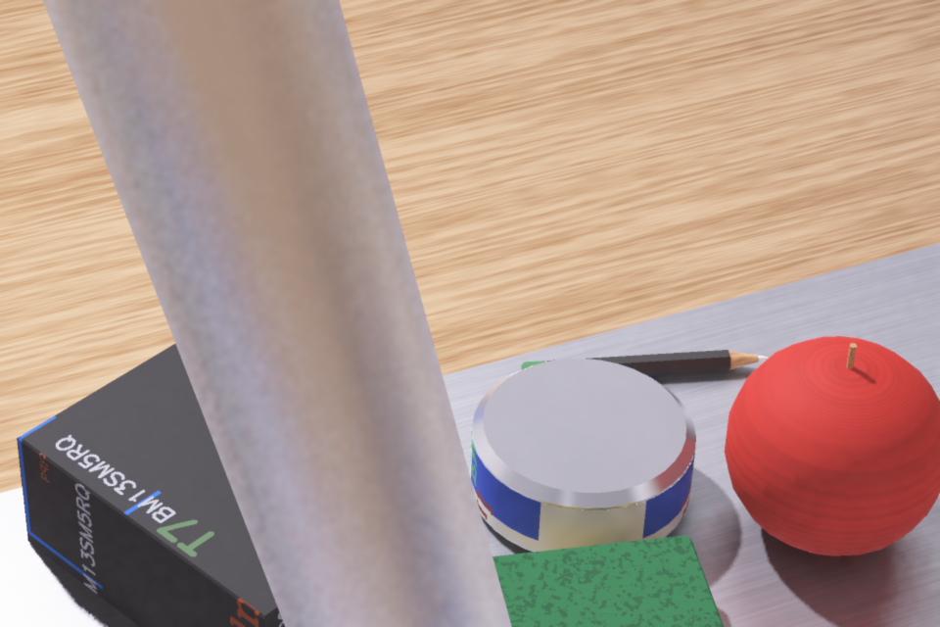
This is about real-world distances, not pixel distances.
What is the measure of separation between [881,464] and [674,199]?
1.499 m

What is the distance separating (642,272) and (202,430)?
1.410 m

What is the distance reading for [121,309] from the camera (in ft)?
7.314

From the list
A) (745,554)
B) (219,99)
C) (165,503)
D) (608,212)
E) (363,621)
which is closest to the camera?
(219,99)

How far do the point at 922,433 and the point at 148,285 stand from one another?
56.16 inches

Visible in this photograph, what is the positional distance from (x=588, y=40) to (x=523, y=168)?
0.794ft

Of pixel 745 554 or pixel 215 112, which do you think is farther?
pixel 745 554

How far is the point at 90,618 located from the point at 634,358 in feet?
0.822

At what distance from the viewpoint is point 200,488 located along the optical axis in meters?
0.886

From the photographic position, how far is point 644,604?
88.8cm

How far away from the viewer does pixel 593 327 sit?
7.317 feet

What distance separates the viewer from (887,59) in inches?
102.01

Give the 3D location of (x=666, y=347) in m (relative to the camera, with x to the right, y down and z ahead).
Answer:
(0.081, 0.014, 1.040)

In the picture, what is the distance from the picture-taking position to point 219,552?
0.862m

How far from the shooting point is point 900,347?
1.045 metres

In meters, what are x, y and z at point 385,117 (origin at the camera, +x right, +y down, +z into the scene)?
(-0.084, -0.194, 2.479)

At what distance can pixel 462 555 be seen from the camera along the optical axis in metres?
0.549

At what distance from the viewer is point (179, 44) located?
42.5cm

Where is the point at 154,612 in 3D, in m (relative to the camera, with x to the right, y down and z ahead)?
(-0.112, 0.106, 0.892)

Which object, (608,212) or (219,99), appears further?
(608,212)

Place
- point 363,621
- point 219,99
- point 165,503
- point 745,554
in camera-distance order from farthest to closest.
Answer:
point 745,554, point 165,503, point 363,621, point 219,99

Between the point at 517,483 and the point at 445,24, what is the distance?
5.678 ft
